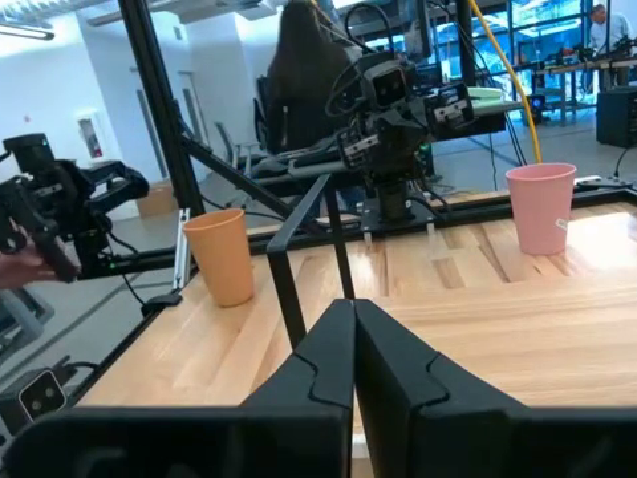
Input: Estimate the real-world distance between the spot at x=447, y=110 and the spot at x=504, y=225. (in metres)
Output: 0.226m
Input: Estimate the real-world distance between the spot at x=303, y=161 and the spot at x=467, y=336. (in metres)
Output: 0.952m
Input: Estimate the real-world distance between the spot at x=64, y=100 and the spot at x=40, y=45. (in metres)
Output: 0.573m
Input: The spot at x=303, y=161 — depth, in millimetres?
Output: 1241mm
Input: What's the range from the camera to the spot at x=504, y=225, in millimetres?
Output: 680mm
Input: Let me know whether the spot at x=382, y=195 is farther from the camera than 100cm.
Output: No
